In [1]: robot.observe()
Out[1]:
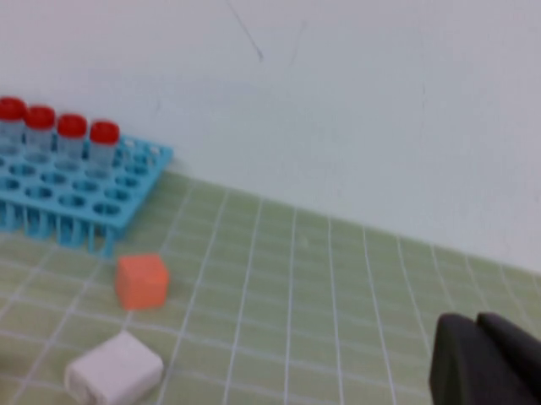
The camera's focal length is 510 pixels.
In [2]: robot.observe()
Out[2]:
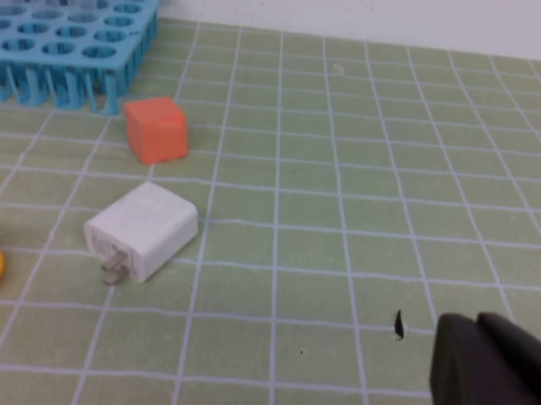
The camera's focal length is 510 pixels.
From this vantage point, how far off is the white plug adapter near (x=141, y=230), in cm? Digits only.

30.6

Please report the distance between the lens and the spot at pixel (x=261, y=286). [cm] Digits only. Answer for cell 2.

32.0

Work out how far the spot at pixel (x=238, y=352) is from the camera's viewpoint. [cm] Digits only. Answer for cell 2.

28.4

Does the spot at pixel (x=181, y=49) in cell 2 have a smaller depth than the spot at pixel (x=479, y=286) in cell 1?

yes

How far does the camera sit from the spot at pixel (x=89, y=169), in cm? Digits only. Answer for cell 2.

39.2

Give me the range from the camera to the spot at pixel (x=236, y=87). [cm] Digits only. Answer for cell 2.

50.3

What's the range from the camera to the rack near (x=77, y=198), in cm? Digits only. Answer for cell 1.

52.0

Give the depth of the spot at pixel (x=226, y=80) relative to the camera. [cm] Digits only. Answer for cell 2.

51.2

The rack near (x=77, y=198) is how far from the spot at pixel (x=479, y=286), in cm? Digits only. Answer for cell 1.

49.4

